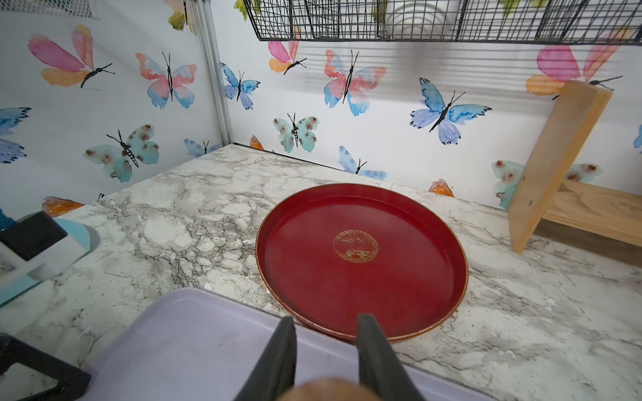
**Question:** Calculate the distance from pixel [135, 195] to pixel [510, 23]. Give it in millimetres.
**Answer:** 741 millimetres

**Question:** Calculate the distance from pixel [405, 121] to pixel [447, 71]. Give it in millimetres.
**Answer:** 110 millimetres

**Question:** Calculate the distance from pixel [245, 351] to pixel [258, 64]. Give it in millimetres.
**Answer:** 625 millimetres

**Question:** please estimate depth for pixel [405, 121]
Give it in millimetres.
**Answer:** 507 millimetres

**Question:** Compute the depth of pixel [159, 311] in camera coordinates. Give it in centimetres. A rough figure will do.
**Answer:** 27 centimetres

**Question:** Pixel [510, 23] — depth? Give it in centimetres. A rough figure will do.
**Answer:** 37 centimetres

